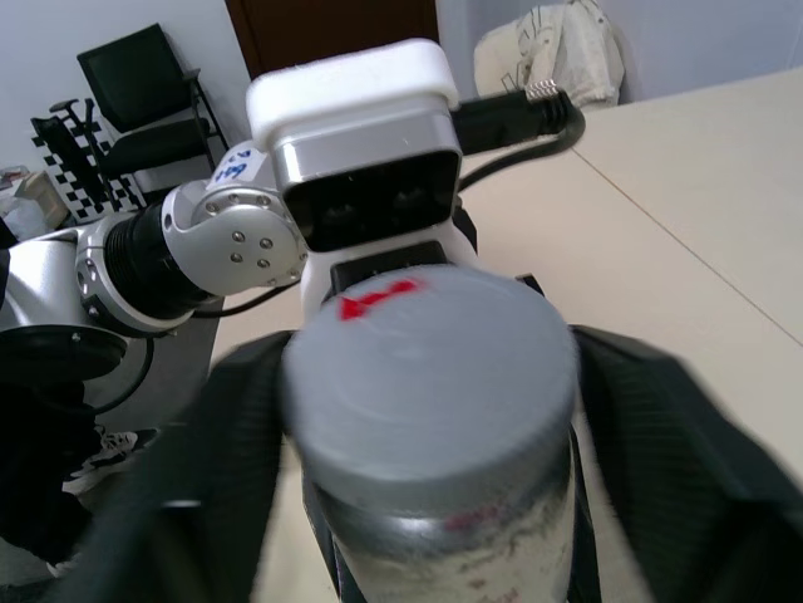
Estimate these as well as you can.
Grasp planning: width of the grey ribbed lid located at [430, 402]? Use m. That'd be about 0.046 metres.
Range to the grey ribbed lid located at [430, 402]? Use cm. It's roughly 7.4 centimetres from the lens.
